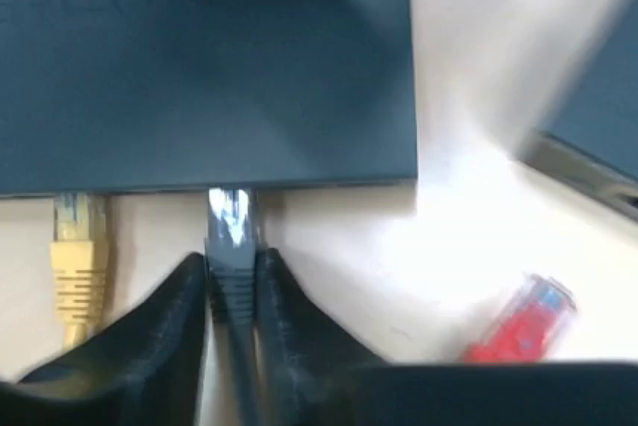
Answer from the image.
After a left-right flip of the image, is the dark plug at pixel (232, 224) to the right or left of the dark switch? left
If a robot misplaced the dark plug at pixel (232, 224) onto the dark switch's location, which direction in the image fixes it, right or left? right
After turning the image 90 degrees clockwise, is the loose red plug at pixel (520, 325) above or below the yellow plug at pixel (79, 251)? below
Which side edge, left or right, would the yellow plug at pixel (79, 251) leave the frame through if it took the shortest horizontal path out? left
Which side edge, left or right, could the loose red plug at pixel (520, 325) reach with the shorter sideways trip? right
